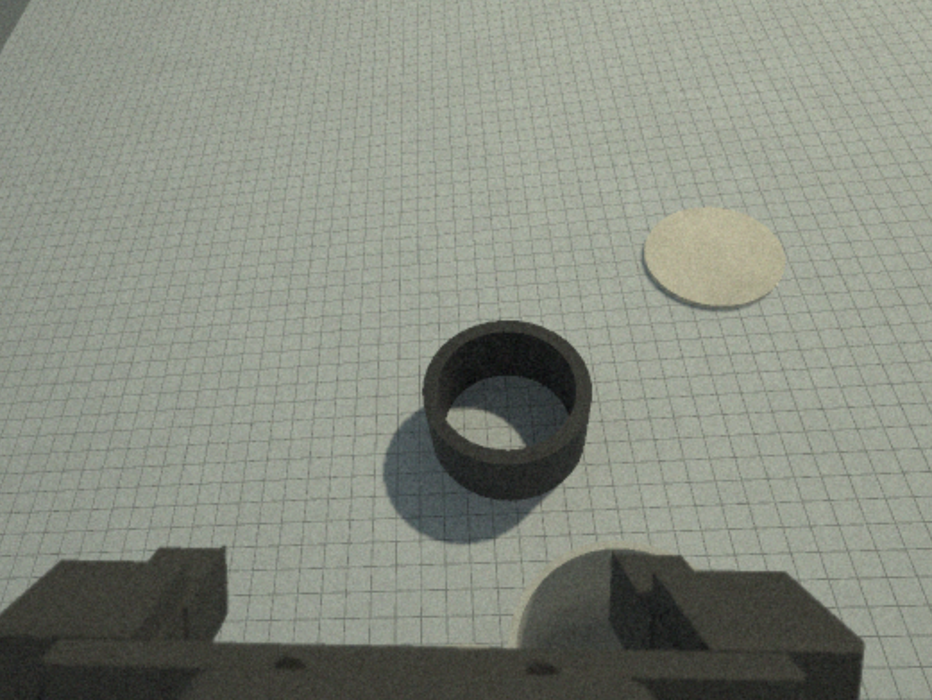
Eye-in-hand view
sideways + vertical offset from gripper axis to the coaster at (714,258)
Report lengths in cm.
Right: 19.8 centimeters, then up: 5.9 centimeters.
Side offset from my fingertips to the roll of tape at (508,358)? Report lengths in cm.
Right: 5.6 centimeters.
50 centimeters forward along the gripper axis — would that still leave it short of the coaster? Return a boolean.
False
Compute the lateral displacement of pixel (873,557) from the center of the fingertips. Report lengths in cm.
Right: 23.1 centimeters.
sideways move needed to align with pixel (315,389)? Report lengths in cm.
Left: 6.7 centimeters.
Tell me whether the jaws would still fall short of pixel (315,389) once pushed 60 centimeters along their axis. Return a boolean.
False
